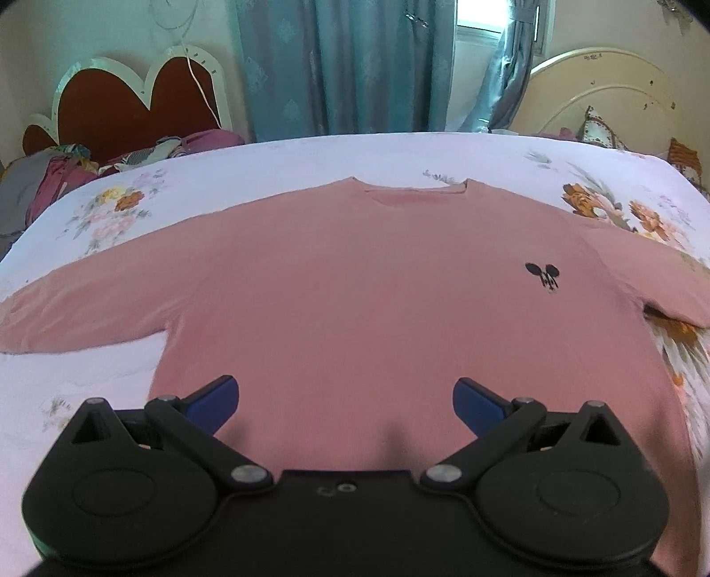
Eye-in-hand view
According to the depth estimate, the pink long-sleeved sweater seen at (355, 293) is 12 inches from the camera.
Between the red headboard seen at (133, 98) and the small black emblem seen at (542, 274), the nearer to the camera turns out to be the small black emblem.
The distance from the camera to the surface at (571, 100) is 44 inches.
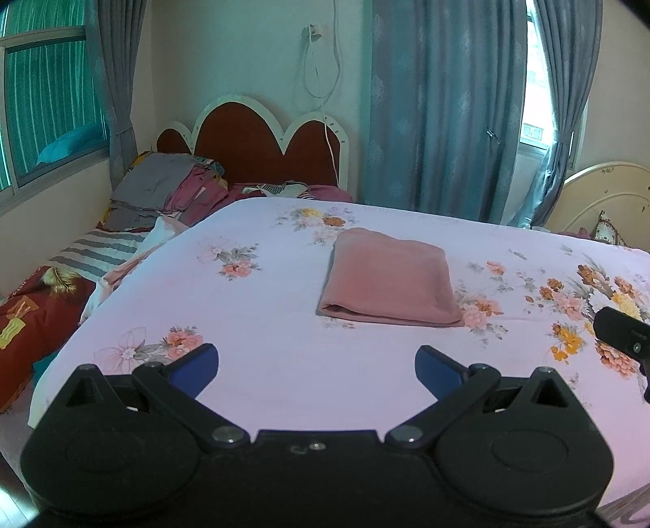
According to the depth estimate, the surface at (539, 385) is 3 inches from the camera.
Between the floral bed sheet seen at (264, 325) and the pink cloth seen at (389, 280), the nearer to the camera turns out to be the floral bed sheet.
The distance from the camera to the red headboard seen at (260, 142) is 68 inches.
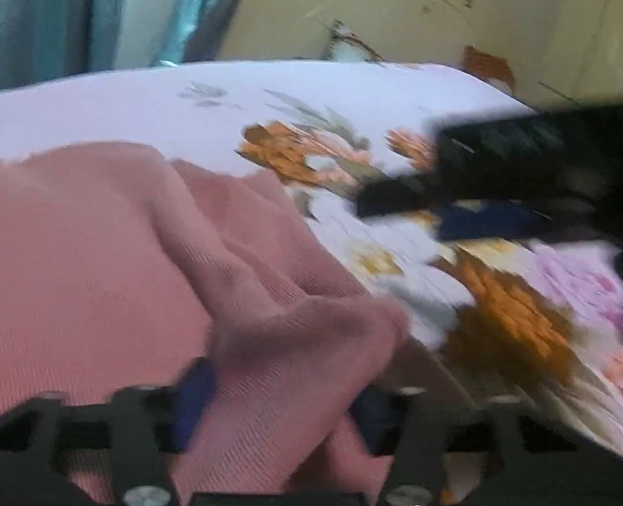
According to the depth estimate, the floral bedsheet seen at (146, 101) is 16 inches from the camera.
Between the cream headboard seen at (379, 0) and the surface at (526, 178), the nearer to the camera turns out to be the surface at (526, 178).
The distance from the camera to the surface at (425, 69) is 31 inches.
